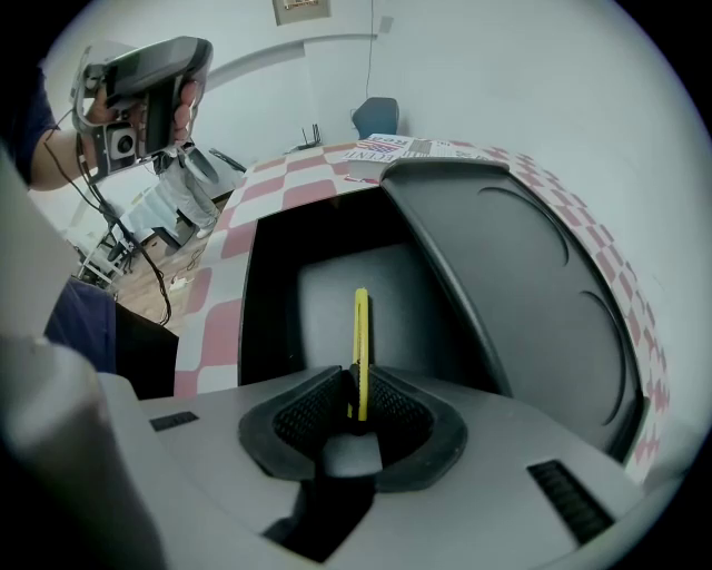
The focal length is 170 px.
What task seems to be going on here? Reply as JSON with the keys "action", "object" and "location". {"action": "moving an object into or out of a container", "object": "thin yellow item", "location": "open black container"}
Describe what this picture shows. A wide-angle view from a gripper shows its dark jaws holding a thin yellow object over an open black container on a red and white checkered tablecloth, with a person's hand holding another device at the left.
what is distance of the spot at 354,157 to the camera
[centimetres] Leave out the unit. 22.0
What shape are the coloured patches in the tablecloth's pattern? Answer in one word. Square
What is the depth value of the box floor at 324,300 (centimetres)? Leave out the unit. 14.1
